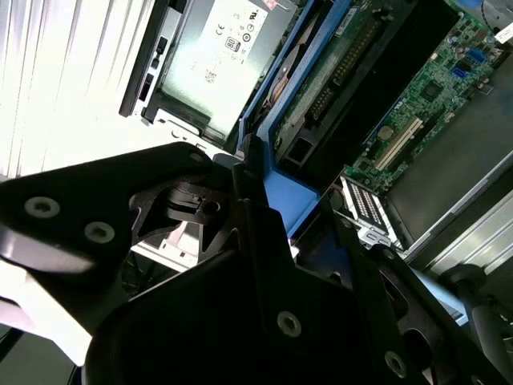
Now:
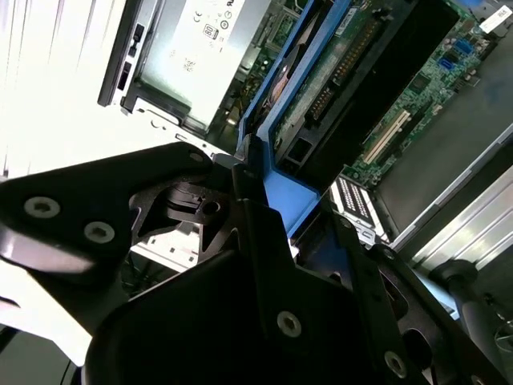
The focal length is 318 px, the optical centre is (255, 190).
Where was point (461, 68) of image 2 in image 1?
[473, 76]
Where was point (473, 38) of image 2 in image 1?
[486, 47]
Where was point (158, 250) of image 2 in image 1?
[168, 254]
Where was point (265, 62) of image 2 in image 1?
hidden
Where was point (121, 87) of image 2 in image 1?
[142, 98]
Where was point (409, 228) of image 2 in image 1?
[425, 236]
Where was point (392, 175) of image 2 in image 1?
[404, 181]
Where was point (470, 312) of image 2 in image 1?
[479, 316]
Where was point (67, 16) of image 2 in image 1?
[83, 24]
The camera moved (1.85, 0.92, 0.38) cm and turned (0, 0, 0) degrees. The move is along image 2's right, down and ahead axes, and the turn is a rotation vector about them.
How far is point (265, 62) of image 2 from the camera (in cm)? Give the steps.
Match in image 1: hidden, so can't triangulate
Depth by eye ≈ 40.1 cm
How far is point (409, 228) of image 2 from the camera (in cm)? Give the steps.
Match in image 1: (425, 236)
Lens distortion: small
Without the rotation = (425, 236) rotated by (0, 0, 0) degrees = (425, 236)
Shift in x = 425 − 409 = 16 px
Pixels from centre = 425 − 255 = 170 px
Depth = (focal length × move right − pixels from centre × move ahead) ÷ shift = (318 × 1.85 − 170 × 0.38) ÷ 16 = (588.3 − 64.6) ÷ 16 = 523.7 ÷ 16 = 32.7 cm
